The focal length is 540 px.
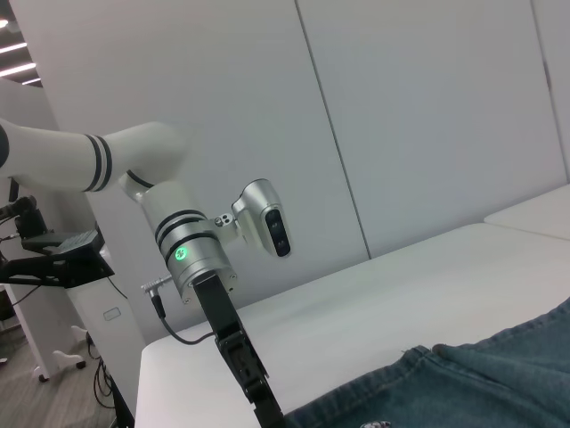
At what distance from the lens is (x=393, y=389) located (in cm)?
48.4

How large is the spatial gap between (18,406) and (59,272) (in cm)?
106.2

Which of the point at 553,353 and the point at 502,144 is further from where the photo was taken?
the point at 502,144

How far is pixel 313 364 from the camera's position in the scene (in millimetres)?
597

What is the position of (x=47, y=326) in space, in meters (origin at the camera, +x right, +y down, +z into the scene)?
(-1.141, 0.522, 2.554)

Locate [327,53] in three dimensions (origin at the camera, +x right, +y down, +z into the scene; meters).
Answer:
(0.058, -0.258, 0.867)

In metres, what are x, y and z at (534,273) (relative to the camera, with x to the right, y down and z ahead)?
(0.293, 0.070, 0.655)

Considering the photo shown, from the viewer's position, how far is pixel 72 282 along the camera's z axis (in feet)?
4.99

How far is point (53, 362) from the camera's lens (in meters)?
2.51

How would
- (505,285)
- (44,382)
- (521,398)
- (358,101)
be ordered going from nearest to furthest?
(521,398), (505,285), (358,101), (44,382)

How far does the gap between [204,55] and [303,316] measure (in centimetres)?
41.5

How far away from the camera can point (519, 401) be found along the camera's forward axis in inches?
15.83

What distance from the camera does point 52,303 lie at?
2.64 m

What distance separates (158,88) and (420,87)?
427 millimetres

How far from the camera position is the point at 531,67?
944 millimetres

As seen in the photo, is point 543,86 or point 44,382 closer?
point 543,86

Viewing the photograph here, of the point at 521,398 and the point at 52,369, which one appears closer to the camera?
the point at 521,398

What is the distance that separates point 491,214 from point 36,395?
2.09 meters

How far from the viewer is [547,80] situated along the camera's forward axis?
3.141 ft

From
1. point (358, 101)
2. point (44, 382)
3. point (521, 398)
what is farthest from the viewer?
point (44, 382)

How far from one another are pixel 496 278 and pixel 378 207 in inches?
11.26

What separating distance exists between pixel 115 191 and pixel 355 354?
1.463ft

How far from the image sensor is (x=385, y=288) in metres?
0.76
